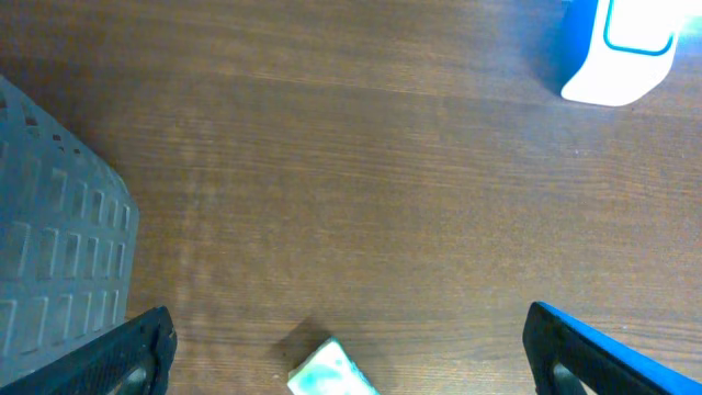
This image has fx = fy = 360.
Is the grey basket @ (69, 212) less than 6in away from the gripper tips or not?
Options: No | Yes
No

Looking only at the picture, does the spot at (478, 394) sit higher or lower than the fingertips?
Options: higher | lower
lower

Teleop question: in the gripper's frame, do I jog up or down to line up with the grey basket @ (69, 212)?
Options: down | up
down

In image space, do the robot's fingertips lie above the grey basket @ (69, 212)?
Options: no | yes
no

